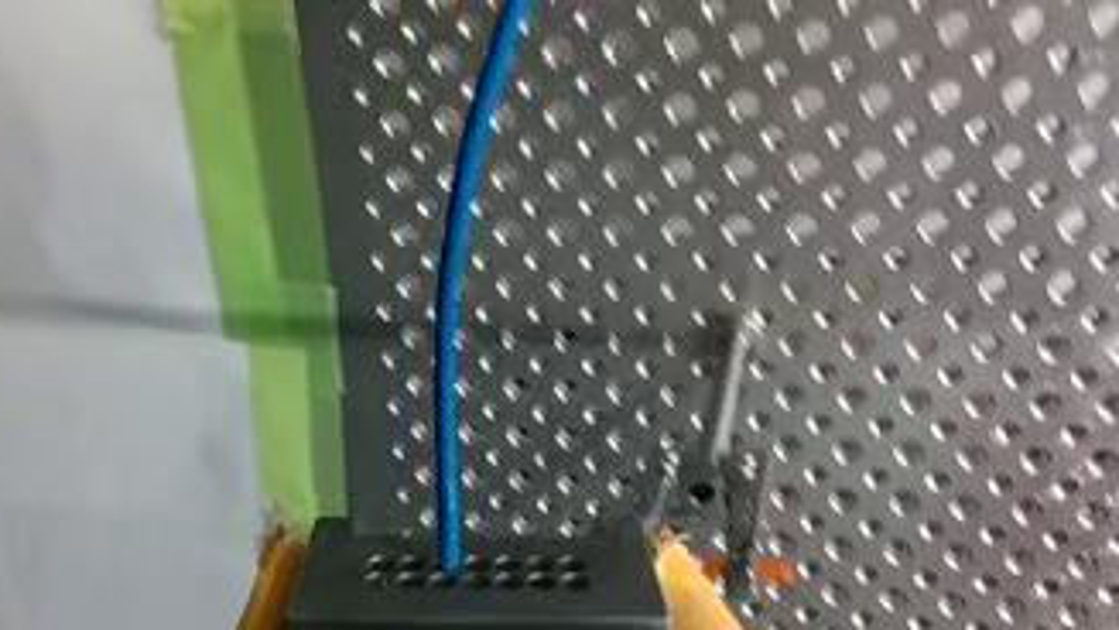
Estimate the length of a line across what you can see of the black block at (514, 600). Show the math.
Actual span ≈ 4.0 cm
Opposite edges: (292, 600), (662, 600)
Span in the image = 662 − 292 = 370 px
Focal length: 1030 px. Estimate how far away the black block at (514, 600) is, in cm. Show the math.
Depth = focal length × actual span / span in the image = 1030 × 4.0 / 370 = 11.1 cm
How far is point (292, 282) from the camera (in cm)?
40.6
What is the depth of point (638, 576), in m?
0.117
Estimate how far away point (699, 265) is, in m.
0.357
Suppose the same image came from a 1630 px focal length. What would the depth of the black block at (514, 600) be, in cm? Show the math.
Depth = focal length × actual span / span in the image = 1630 × 4.0 / 370 = 17.6 cm
